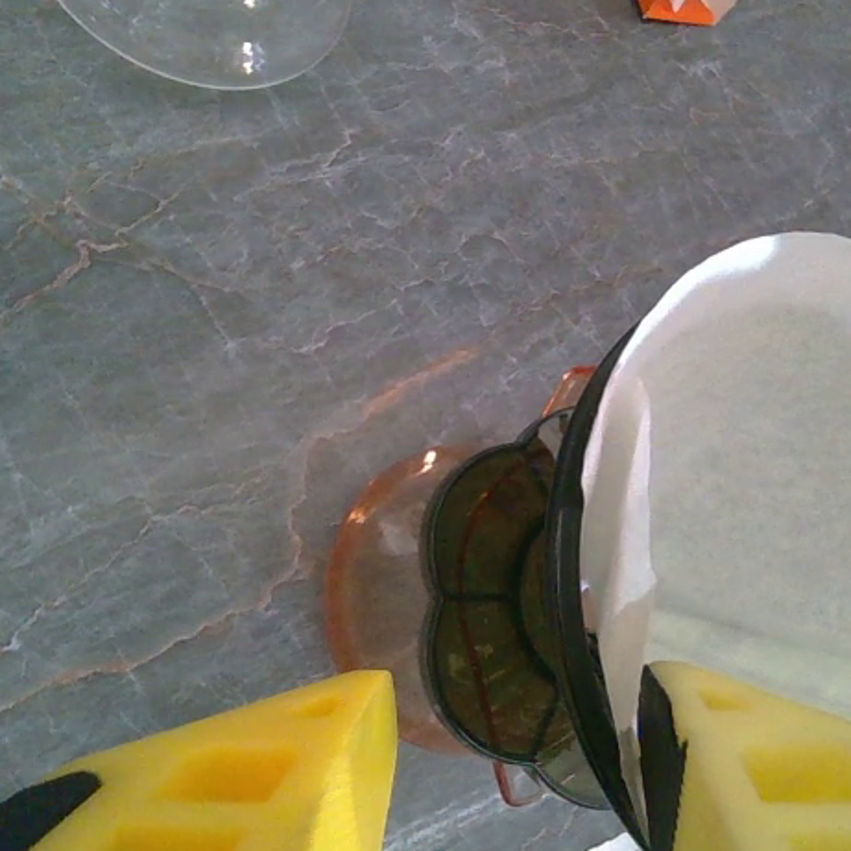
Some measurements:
Prompt: What move in the plane at right angles to the fingers makes the tool tip face the filter seen at (x=813, y=469) head-on (cm)? Number only. Count left and down as positive.
Response: [-5.8, -0.4]

Prompt: How far apart are the fingertips and the dripper seen at (x=490, y=599) (cm)? Number only.
Response: 7.6

Prompt: From the fingertips, how far forward (along the gripper axis) is the filter seen at (x=813, y=469) (cm)? Number only.
Response: 5.6

